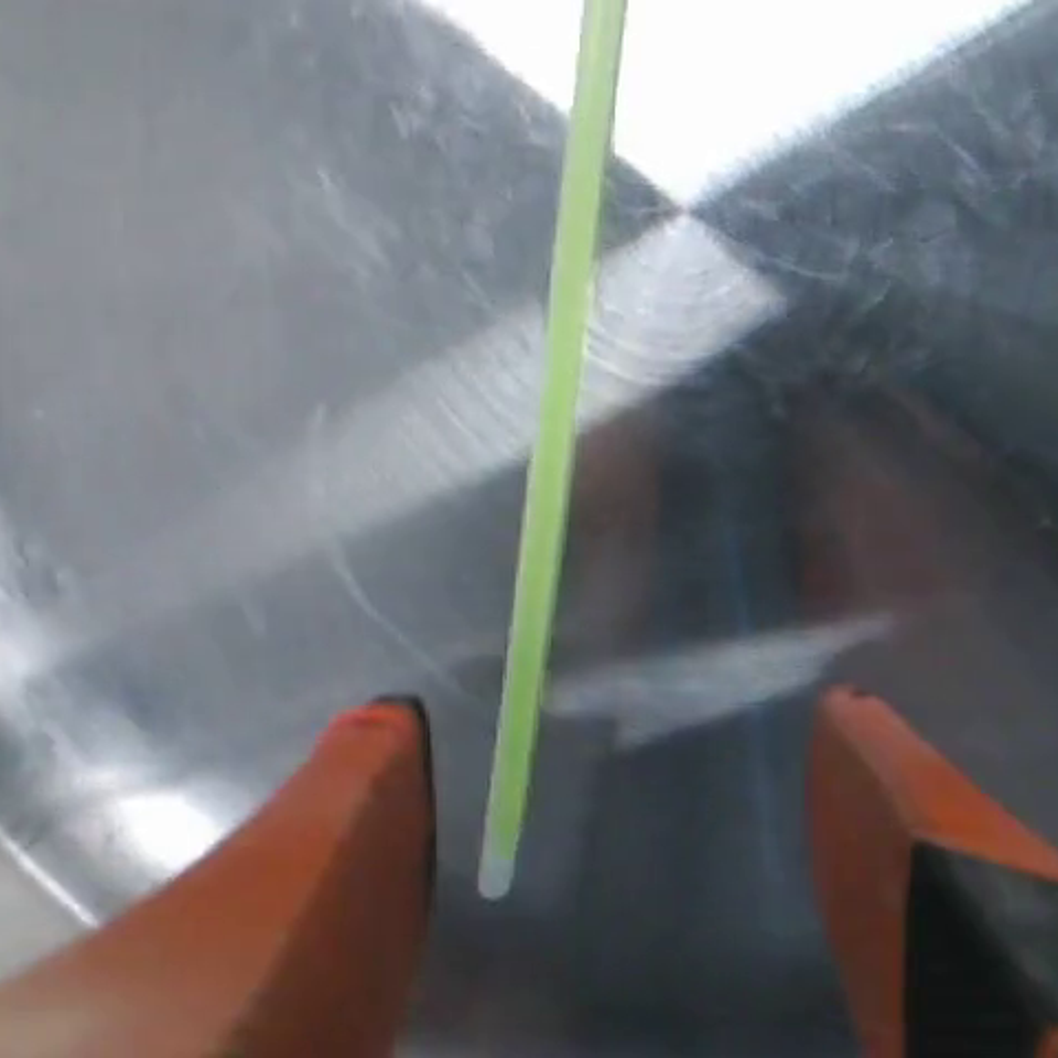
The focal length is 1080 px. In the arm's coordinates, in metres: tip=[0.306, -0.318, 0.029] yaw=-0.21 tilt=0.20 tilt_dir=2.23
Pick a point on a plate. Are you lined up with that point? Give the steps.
Plate: at (1008, 333)
Going straight down, the gripper lands at: (654, 656)
Error right in the picture ≈ 0.044 m
Error up in the picture ≈ 0.045 m
Picture right, in the arm's axes = (cos(yaw), sin(yaw)) = (cos(-0.21), sin(-0.21)) = (0.978, -0.208)
Picture up, in the arm's axes = (-sin(yaw), cos(yaw)) = (0.208, 0.978)
Move = error right × picture right + error up × picture up = 0.044 × (0.978, -0.208) + 0.045 × (0.208, 0.978) = (0.052, 0.035) m
New position = tip + move = (0.306, -0.318) + (0.052, 0.035) = (0.358, -0.283) m
Distance to move = √(0.052² + 0.035²) = 0.063 m
Lined up (within 0.02 m)? 0.063 ≥ 0.02, so no
